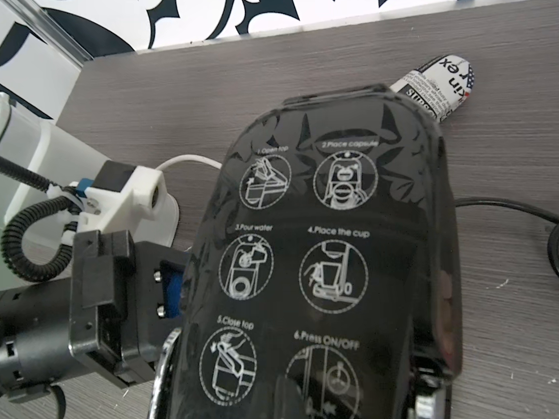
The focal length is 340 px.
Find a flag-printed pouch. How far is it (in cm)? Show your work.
Pixel: (442, 83)
Edge pixels: (421, 65), (457, 107)
Size in pixels = sqrt((457 - 421)**2 + (107 - 65)**2) = 55 px
Physical size ~ 5.8 cm
Depth = focal length * physical size / size in pixels = 340 * 5.8 / 55 = 35.9 cm
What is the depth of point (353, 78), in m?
0.44
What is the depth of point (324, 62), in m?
0.47
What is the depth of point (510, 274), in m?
0.29
